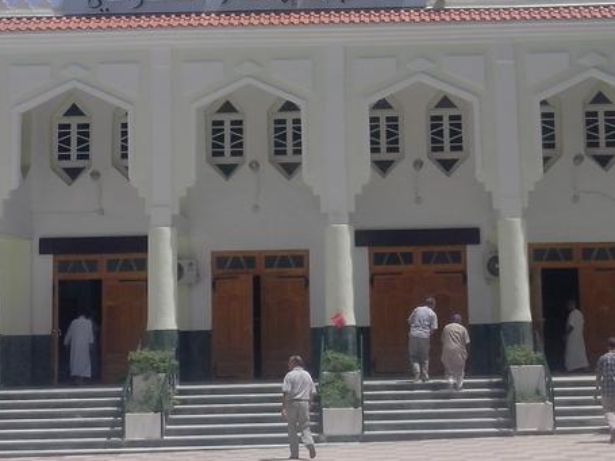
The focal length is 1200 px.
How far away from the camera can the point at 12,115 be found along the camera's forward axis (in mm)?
20528

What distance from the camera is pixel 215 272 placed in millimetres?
22504

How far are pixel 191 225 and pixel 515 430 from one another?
743 centimetres

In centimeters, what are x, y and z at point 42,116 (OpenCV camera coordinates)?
(-492, -212, 2225)

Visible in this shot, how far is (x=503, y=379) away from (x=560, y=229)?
388cm

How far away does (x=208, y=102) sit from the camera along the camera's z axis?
2054 cm

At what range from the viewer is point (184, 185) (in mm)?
20315

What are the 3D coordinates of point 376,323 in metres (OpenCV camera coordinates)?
(1.28, 1.72, 22.29)

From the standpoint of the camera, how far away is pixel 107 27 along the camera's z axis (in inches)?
815

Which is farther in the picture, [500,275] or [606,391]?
[500,275]

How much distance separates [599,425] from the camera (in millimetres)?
18634

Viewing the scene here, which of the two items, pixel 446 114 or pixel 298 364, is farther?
pixel 446 114

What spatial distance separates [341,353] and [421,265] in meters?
3.76

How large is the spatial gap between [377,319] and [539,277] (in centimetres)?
311

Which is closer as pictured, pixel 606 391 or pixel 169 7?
pixel 606 391

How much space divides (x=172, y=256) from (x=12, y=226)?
10.1 ft

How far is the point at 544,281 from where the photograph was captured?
22.3 metres

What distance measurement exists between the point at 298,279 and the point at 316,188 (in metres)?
2.82

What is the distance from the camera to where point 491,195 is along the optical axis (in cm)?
2097

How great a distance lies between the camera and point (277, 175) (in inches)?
882

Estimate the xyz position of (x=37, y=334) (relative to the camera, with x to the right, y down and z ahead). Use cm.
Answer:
(-503, 193, 2251)
